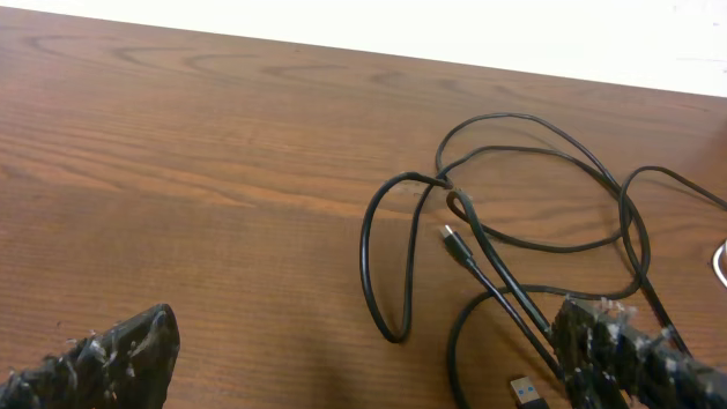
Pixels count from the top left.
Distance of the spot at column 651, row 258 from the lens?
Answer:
roughly 29.9 cm
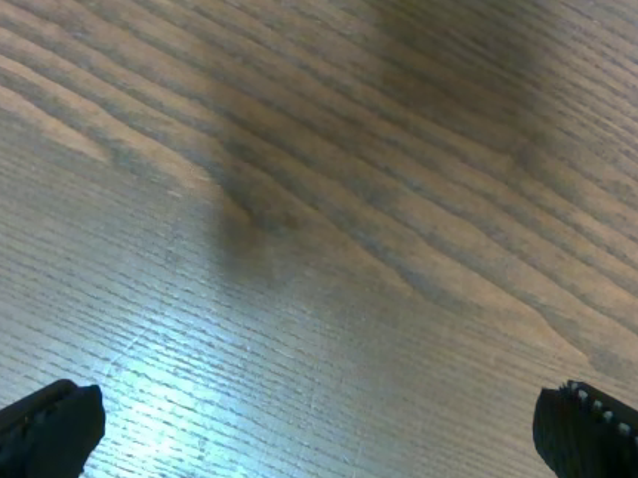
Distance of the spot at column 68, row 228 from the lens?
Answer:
roughly 19.1 cm
